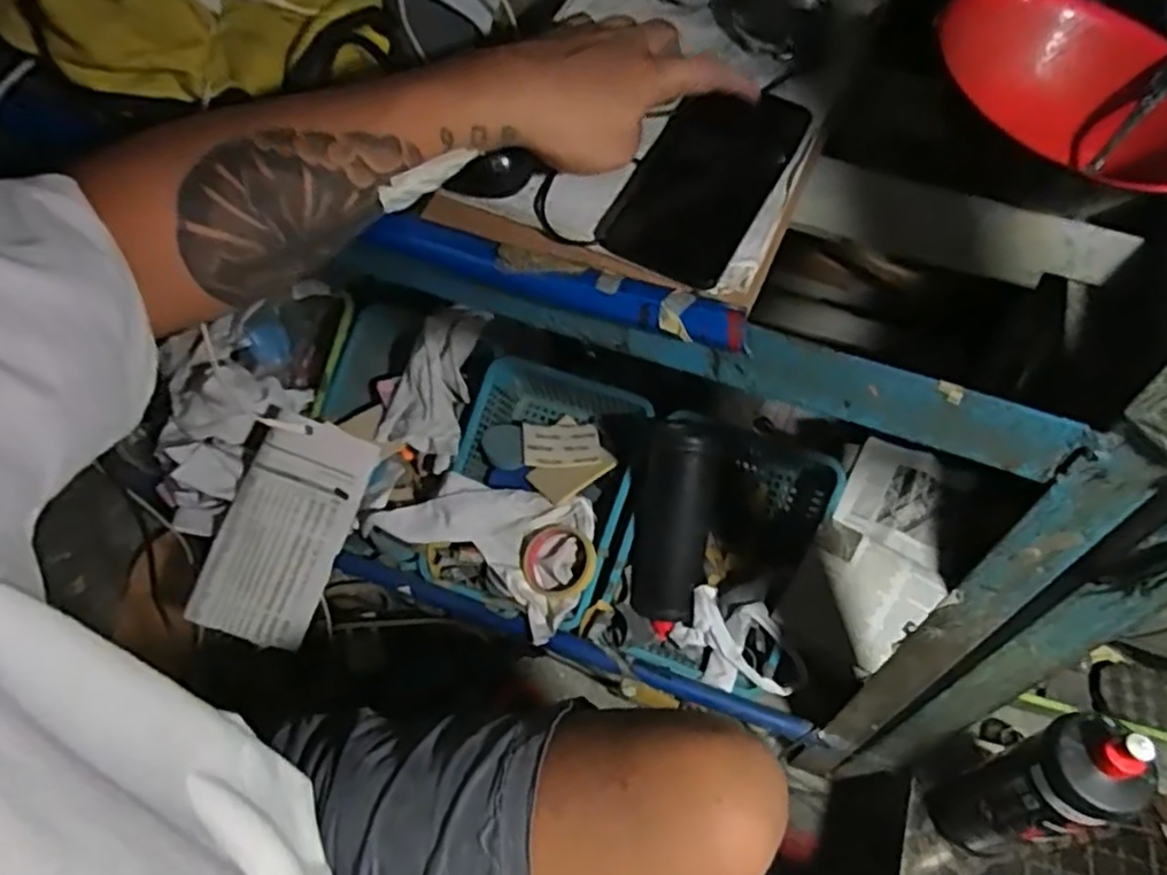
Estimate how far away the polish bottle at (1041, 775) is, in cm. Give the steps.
Edges: (925, 806), (1157, 752)
Actual size ≈ 20.9 cm
Apparent size = √((1157 − 925)² + (806 − 752)²) = 238 px
Focal length ≈ 720 px
Distance = focal length × actual size / apparent size = 720 × 20.9 / 238 = 63.2 cm
